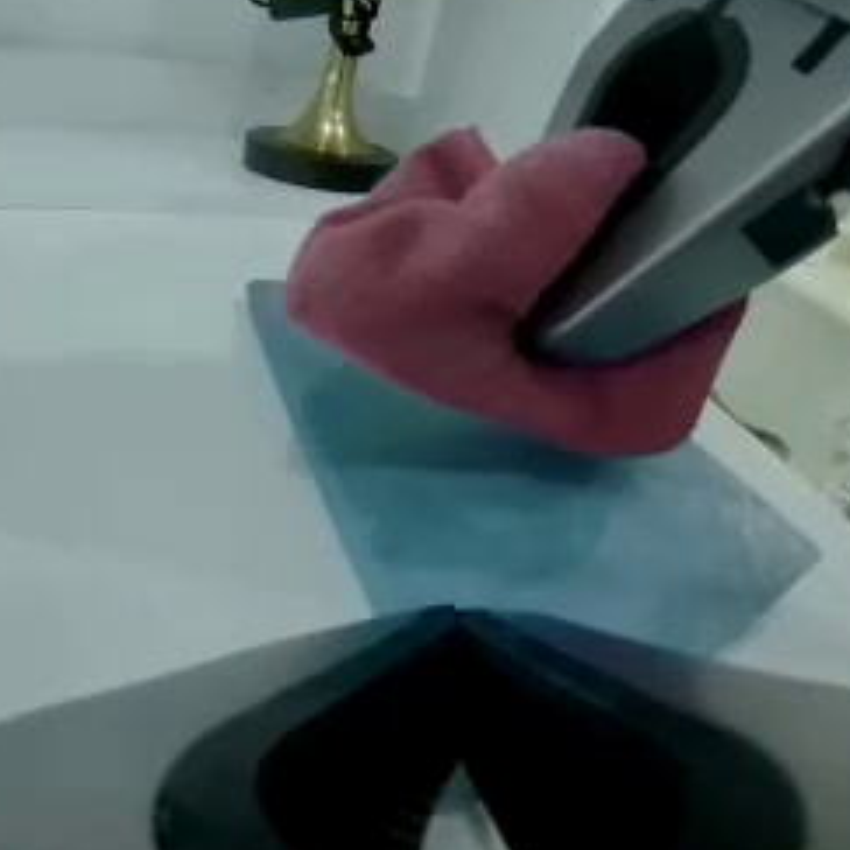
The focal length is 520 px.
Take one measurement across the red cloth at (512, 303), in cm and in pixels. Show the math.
True span: about 6.9 cm
Endpoints: (475, 410), (572, 133)
Apparent span = sqrt((572 - 475)^2 + (410 - 133)^2) = 293 px
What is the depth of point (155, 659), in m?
0.093
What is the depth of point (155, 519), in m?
0.124
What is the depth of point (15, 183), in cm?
28.6
